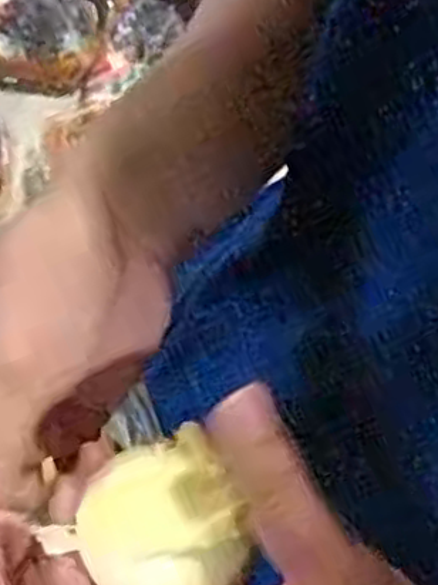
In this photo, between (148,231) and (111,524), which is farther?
(148,231)

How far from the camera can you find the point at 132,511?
0.252m

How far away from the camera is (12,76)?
0.751 m

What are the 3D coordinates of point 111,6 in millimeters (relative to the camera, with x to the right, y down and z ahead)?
(-89, -231, 769)

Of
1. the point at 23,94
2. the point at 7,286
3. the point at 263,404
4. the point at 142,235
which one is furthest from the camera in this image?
the point at 23,94

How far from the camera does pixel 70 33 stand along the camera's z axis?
29.84 inches

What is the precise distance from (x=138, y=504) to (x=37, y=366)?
0.049 meters

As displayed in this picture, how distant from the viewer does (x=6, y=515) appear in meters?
0.256

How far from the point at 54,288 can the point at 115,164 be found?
5.1 cm

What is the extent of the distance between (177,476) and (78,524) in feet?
0.104

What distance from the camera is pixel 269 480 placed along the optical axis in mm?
243

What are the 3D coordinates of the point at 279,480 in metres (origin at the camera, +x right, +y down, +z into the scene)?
(0.016, 0.050, 0.242)

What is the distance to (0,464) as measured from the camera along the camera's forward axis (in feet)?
0.822

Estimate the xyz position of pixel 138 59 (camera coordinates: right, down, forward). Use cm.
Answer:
(-6.5, -18.4, 74.6)

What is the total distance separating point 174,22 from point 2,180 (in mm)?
196

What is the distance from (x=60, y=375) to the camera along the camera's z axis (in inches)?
10.33

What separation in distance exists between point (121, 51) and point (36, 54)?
70mm

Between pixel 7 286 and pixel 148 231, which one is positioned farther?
pixel 148 231

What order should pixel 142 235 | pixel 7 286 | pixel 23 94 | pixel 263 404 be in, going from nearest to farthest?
pixel 263 404, pixel 7 286, pixel 142 235, pixel 23 94

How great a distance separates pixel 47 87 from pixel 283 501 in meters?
0.577

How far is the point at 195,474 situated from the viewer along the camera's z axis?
260 mm

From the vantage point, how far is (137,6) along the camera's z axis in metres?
0.766

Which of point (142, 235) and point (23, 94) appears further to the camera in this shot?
point (23, 94)
